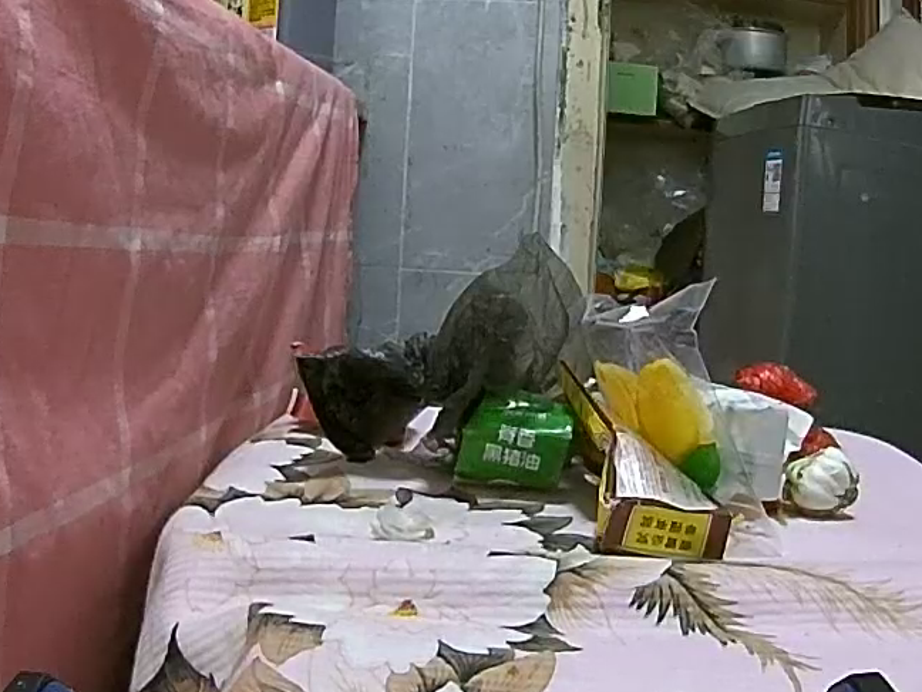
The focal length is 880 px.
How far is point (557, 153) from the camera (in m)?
0.87
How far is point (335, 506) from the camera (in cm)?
40.5
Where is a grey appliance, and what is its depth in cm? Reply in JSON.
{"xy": [881, 239], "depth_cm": 118.3}
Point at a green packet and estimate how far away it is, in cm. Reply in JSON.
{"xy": [518, 439], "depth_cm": 42.3}
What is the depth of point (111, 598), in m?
0.35
